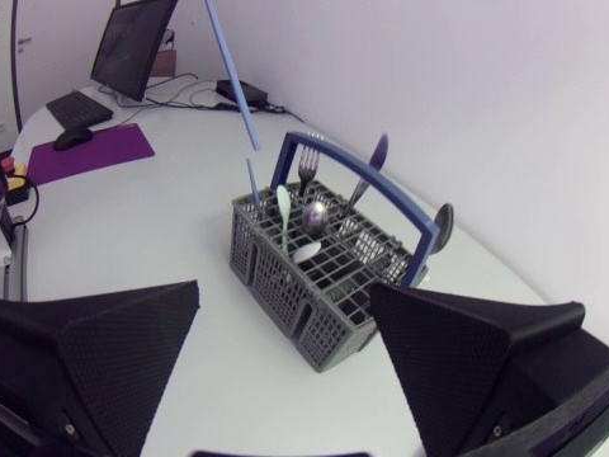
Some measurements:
Depth of the basket near (x=325, y=265) from the viewer? In mm, please. -> Approx. 303mm
Report the depth value at the spot at pixel (x=306, y=64). In mm, please. -> Approx. 911mm
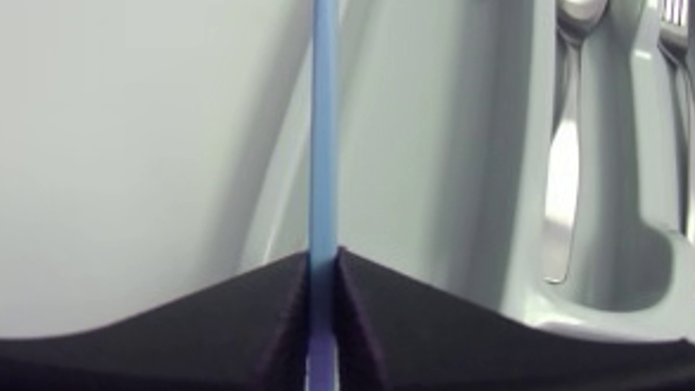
Depth of the spot at pixel (x=72, y=77) from the viewer? In mm, please. -> Approx. 242mm
Report the depth value at the spot at pixel (x=646, y=292). In mm, please. -> Approx. 177mm
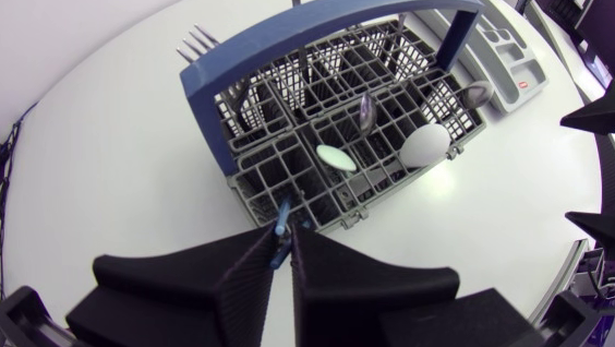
Depth of the spot at pixel (x=277, y=336) from the viewer? In mm, please. -> Approx. 233mm
Report the depth value at the spot at pixel (x=323, y=176). In mm, please. -> Approx. 164mm
